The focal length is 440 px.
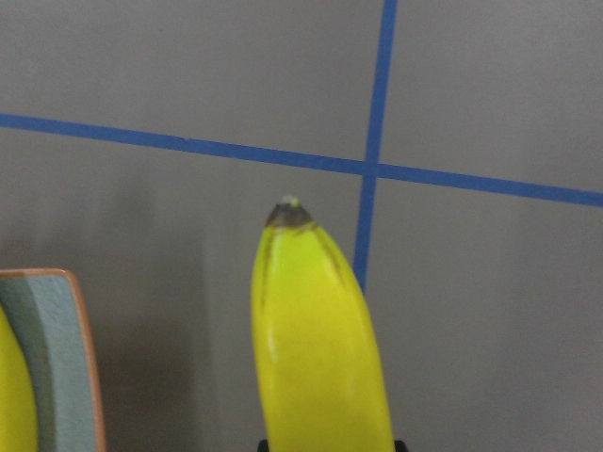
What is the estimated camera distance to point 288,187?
31.0cm

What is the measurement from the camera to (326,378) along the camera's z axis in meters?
0.112

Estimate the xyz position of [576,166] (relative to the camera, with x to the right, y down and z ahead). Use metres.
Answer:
(0.191, -0.043, 0.304)

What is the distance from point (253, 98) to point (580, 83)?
0.765ft

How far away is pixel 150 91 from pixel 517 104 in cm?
26.5

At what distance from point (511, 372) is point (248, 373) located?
0.581 feet

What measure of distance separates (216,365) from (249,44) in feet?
0.759

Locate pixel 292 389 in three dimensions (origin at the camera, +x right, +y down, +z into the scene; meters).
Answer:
(-0.002, 0.041, 0.110)

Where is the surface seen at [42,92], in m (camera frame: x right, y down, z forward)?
(-0.193, -0.101, 0.324)

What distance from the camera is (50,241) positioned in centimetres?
31.4

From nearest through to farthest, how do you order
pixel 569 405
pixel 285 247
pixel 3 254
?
pixel 285 247, pixel 569 405, pixel 3 254

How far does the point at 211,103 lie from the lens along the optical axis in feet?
1.045

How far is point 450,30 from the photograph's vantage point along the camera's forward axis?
0.316 meters

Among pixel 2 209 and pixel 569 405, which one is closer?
pixel 569 405

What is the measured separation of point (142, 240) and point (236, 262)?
0.069 meters

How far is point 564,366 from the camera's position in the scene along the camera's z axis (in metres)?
0.291

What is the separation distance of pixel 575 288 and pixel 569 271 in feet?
0.039

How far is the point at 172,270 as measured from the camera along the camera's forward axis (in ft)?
1.011

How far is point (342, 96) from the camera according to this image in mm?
315

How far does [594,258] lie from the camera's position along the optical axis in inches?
11.71

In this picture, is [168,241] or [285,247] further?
[168,241]

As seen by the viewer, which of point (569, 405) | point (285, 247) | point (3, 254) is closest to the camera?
point (285, 247)

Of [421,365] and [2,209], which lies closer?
[421,365]
